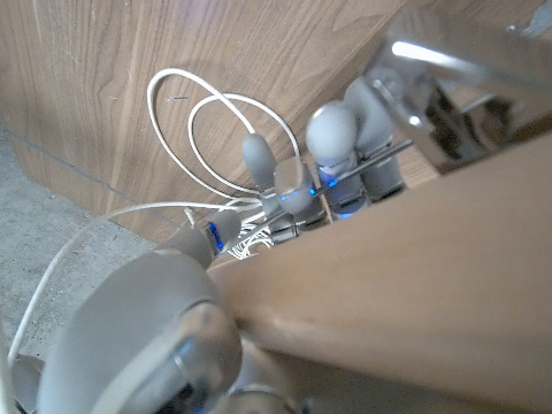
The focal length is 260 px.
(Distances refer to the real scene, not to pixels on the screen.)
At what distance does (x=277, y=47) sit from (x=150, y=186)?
0.41 meters

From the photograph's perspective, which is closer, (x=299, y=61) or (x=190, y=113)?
(x=299, y=61)

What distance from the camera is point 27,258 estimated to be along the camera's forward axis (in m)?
0.64

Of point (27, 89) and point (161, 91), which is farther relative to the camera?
point (27, 89)

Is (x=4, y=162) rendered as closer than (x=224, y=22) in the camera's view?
No

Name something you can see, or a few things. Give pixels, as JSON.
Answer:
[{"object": "wooden slat", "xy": [462, 276]}]

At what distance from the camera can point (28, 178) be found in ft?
2.28

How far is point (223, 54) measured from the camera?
0.27m

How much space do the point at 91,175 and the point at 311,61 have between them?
0.55 m

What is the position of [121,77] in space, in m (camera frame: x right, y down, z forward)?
(-0.199, -0.152, 0.329)

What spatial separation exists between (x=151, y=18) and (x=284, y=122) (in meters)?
0.17

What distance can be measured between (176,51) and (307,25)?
14.5 cm

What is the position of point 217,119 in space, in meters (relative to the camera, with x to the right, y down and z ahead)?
(-0.076, -0.105, 0.336)

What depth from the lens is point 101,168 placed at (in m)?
0.53

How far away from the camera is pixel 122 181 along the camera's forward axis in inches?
21.61

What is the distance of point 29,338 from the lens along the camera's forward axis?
23.75 inches

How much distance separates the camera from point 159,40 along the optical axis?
275mm

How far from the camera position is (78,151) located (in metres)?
0.50
